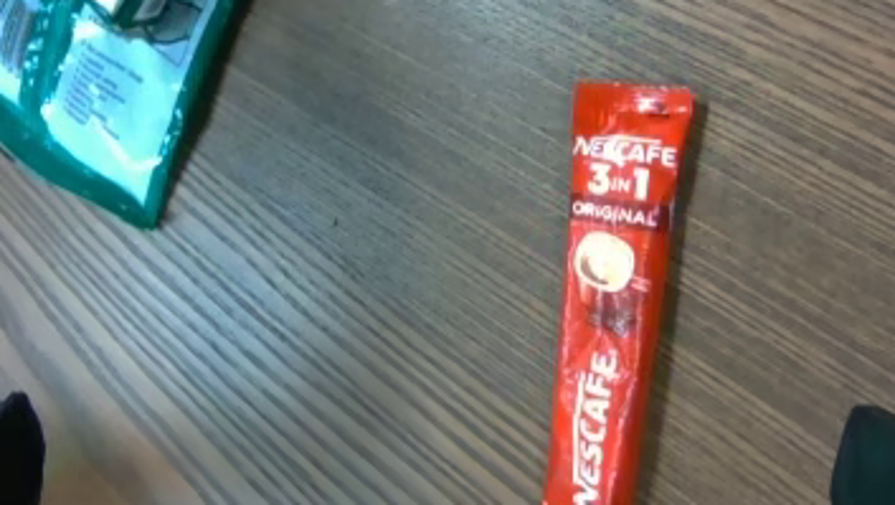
Poking the black-and-white barcode label near (3, 13) so it drifts toward the packet near (630, 128): left or right side, as the camera sees it?
left
Suppose the black-and-white barcode label near (3, 13) gets bumped rightward in the photo. Does that move it toward the centre?
yes
